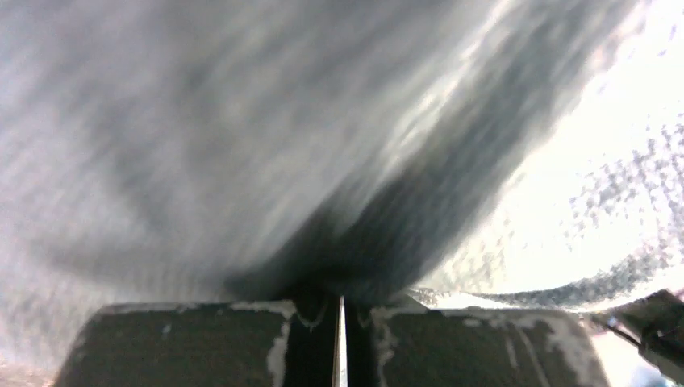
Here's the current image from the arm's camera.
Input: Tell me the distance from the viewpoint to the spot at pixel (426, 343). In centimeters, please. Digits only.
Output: 3.1
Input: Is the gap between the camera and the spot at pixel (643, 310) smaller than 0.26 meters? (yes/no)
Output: No
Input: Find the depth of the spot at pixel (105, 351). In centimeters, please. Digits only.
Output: 3.1
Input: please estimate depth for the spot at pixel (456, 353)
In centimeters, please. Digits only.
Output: 3.1
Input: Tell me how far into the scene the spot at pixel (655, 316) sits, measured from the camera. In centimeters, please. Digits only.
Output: 36.9
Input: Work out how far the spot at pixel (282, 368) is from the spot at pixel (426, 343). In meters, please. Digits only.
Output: 0.014
